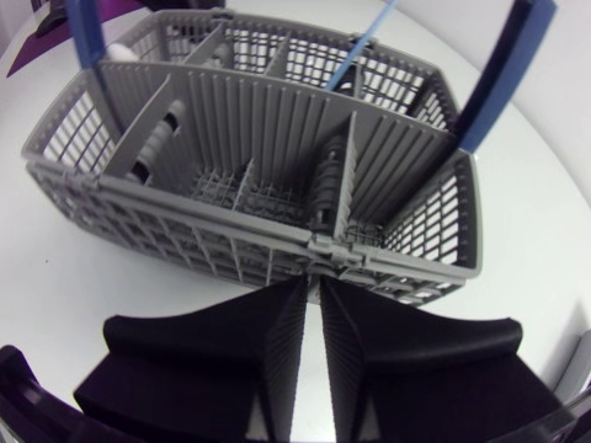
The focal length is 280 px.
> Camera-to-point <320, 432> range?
153 mm
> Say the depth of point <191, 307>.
182 mm
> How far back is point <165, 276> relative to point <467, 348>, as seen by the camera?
152 mm
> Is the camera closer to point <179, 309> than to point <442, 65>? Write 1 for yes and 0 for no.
1
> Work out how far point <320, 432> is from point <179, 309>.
131 mm
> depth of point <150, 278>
185 mm
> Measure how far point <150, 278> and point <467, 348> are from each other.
202 mm
